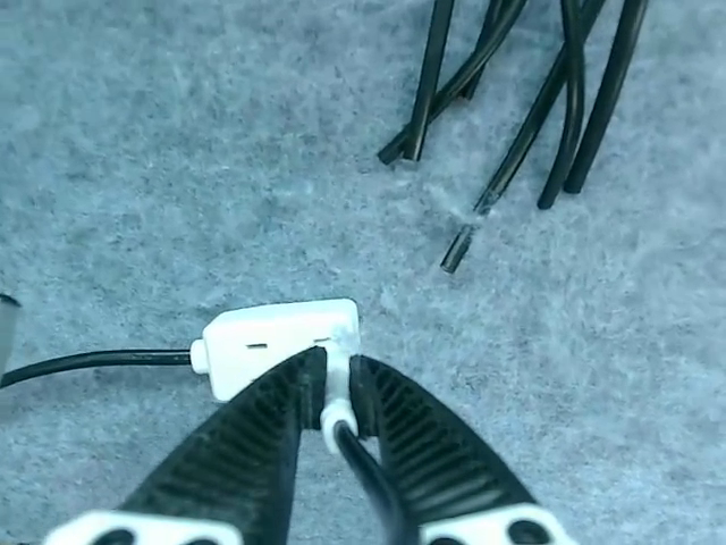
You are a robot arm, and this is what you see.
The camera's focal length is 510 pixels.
what depth is the white two-prong plug at <338, 400> at Answer: about 12.4 cm
How much distance lies between the white outlet socket at <278, 338> and the white two-prong plug at <338, 400>, point to point? Answer: about 5.0 cm
Estimate how far from the lens the white outlet socket at <278, 338> is. Answer: about 16.7 cm
I'd like the distance from the camera to the spot at pixel <118, 175>. Answer: about 17.8 cm
Along the viewing direction, how far away is the spot at pixel <292, 345>? Answer: about 16.5 cm
